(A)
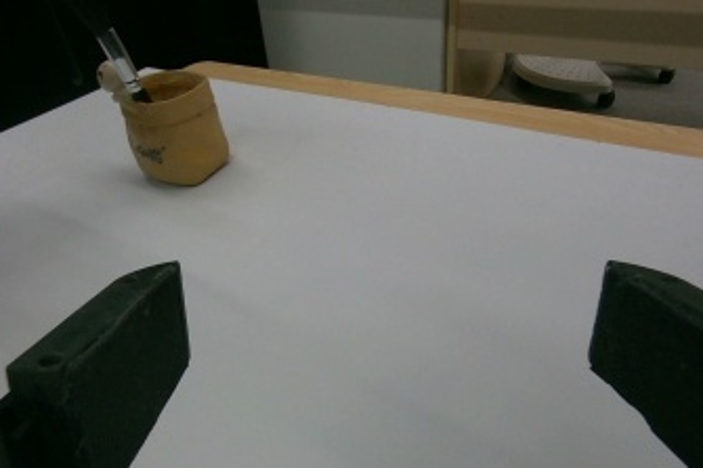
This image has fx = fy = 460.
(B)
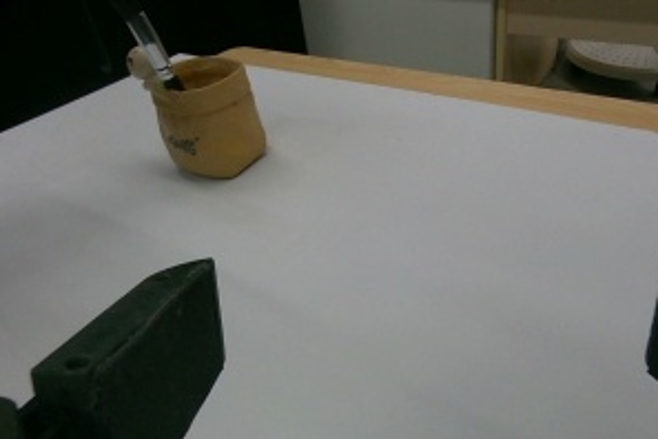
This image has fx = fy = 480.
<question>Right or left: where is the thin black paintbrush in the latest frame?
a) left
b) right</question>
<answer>a</answer>
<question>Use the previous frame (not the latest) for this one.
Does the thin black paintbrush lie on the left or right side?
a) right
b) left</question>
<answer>b</answer>
